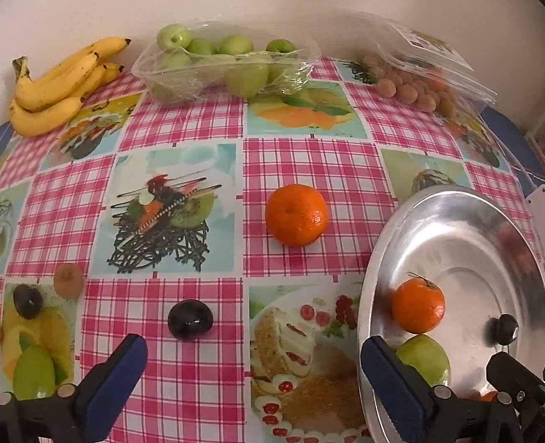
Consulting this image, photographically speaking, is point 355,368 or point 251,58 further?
point 251,58

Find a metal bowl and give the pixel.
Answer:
(373, 301)

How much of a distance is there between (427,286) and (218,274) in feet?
0.440

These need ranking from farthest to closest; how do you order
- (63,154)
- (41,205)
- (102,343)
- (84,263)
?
(63,154)
(41,205)
(84,263)
(102,343)

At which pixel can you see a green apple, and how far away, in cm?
(426, 359), 11.2 cm

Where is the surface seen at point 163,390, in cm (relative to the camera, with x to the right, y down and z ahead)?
(-6.8, 10.4, 12.4)

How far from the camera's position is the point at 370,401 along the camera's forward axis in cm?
10.1

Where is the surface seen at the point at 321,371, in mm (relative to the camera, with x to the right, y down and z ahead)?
(32, 91, 136)

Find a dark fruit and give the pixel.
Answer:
[27, 301]

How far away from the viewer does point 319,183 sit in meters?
0.201

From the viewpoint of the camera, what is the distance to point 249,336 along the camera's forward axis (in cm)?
14.5

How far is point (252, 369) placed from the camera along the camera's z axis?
0.446 feet

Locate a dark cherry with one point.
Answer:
[503,328]

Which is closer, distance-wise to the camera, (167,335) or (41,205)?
(167,335)

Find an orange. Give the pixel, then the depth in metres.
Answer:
[297, 214], 0.150 metres

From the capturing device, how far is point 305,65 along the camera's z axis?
21.0 cm

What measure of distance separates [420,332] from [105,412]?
0.166 m

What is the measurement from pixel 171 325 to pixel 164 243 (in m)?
0.064

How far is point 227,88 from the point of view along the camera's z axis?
0.231 meters

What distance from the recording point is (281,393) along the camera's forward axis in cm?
12.9

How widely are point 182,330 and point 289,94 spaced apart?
251 millimetres

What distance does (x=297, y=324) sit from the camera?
15.0cm
